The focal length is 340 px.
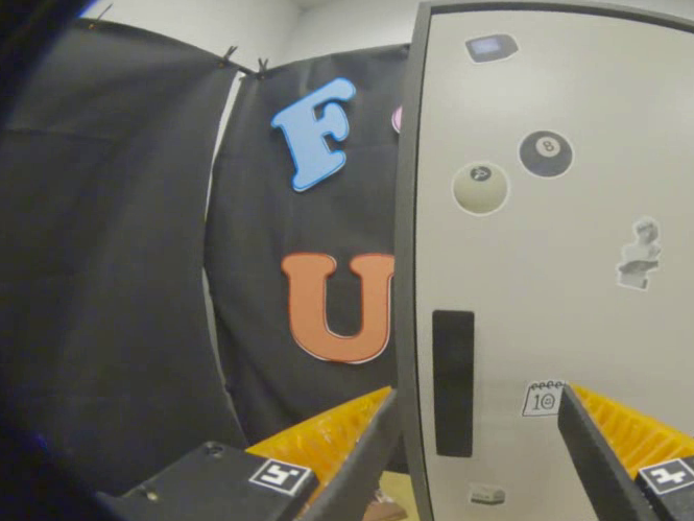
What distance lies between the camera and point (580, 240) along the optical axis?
0.209 metres

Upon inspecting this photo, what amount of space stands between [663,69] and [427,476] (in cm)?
50.9

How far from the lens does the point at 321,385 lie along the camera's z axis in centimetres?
87.4

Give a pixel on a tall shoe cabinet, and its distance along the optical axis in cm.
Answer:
[600,286], 20.1 cm

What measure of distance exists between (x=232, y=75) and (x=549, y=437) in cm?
134.9

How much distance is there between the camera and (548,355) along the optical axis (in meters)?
0.218

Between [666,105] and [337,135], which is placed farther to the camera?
[337,135]

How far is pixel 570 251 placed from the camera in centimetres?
21.2

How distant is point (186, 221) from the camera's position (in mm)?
953

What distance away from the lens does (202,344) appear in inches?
38.16

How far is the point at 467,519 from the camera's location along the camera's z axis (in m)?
0.247

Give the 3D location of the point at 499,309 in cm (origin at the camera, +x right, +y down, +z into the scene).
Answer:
(11.3, 4.3, 23.6)

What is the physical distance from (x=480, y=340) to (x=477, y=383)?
4.2cm

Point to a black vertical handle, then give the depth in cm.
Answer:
[453,383], 24.9 cm

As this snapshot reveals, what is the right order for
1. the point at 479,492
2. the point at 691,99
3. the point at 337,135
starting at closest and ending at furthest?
the point at 691,99
the point at 479,492
the point at 337,135

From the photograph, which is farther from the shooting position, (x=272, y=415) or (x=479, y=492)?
(x=272, y=415)

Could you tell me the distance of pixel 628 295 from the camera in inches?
7.47

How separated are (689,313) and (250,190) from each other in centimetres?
106.0

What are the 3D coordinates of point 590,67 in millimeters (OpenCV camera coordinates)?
(191, -207, 200)
